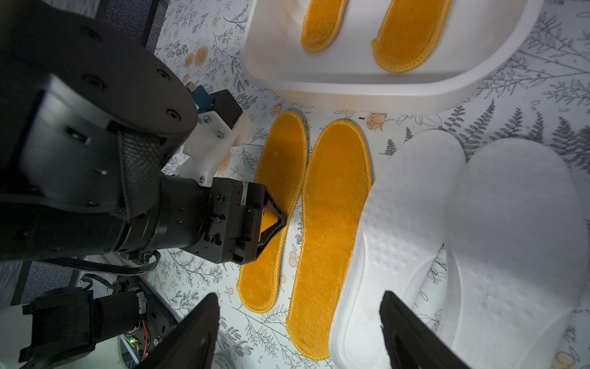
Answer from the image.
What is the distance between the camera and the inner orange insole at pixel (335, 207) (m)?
0.225
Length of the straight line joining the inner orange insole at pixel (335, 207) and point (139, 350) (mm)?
412
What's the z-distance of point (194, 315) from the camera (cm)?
8.0
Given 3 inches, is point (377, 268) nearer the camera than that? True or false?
False
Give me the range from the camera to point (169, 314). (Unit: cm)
33.9
